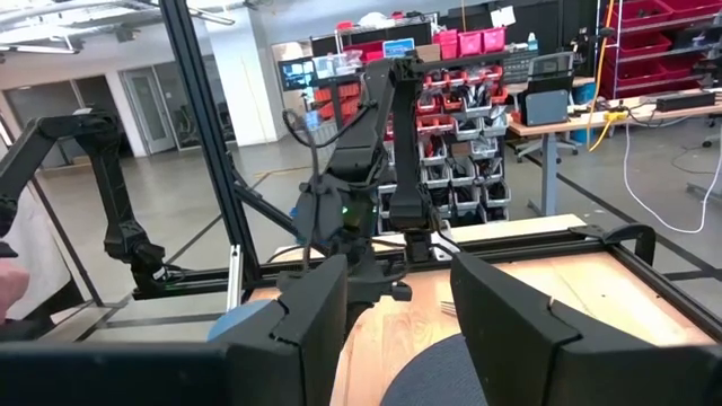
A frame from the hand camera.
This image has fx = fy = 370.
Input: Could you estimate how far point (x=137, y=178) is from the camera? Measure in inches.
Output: about 205.0 inches
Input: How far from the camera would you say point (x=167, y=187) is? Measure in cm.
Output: about 502.0 centimetres
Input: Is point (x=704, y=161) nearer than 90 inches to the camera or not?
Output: no
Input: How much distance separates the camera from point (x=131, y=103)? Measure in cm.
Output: about 538.2 centimetres
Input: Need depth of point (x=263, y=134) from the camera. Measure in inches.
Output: about 225.3 inches
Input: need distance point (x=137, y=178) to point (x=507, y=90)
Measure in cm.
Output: about 511.5 centimetres
